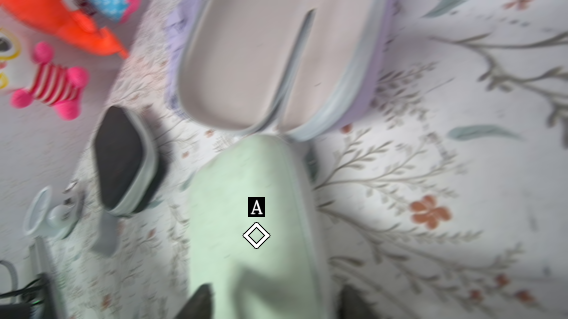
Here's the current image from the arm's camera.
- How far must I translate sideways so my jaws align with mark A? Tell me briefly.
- Maybe 9 millimetres to the left.
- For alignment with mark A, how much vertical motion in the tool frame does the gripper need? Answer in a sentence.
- Move 21 millimetres up.
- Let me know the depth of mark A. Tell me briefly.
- Looks like 97 millimetres.
